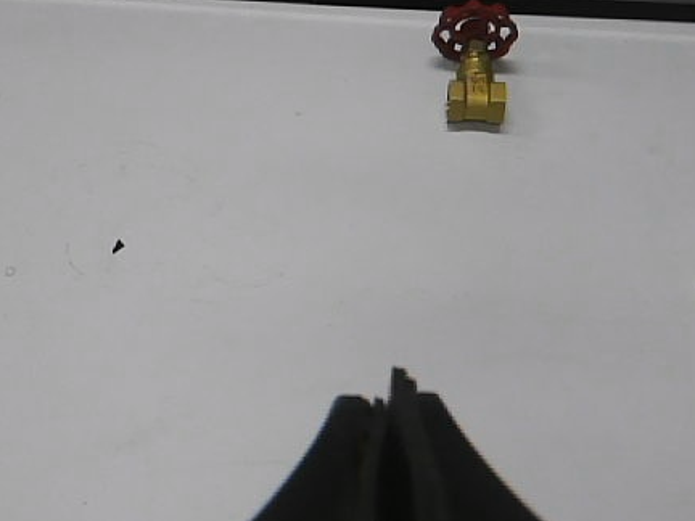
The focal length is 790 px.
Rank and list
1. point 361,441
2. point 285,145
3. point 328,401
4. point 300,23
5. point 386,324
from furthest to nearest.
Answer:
point 300,23 → point 285,145 → point 386,324 → point 328,401 → point 361,441

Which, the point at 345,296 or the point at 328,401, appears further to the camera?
the point at 345,296

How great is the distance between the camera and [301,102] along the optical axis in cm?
48.9

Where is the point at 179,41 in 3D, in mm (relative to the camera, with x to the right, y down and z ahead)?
(-110, -145, 528)

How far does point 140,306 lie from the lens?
15.27 inches

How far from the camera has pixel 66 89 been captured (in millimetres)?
495

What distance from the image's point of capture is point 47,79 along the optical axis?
0.500 m

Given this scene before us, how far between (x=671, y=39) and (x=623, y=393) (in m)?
0.289

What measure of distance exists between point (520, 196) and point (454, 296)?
8.2 cm

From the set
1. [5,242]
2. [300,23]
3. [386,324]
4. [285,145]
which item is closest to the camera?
[386,324]

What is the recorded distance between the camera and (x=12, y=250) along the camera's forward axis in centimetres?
41.1

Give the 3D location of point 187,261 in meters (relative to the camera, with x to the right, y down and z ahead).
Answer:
(-0.081, 0.000, 0.407)

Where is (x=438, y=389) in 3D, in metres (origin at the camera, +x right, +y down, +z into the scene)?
(0.041, 0.059, 0.357)

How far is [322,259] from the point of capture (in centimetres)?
40.7

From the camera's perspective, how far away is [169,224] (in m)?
0.423

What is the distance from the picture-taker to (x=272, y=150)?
46.0cm

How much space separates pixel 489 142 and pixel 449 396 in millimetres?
176

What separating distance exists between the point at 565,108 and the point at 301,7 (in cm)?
19.8

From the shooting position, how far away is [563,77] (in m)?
0.504

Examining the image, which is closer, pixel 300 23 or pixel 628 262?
pixel 628 262

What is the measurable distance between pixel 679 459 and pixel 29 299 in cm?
30.8

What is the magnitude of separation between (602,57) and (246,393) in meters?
0.331

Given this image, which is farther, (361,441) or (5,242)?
(5,242)
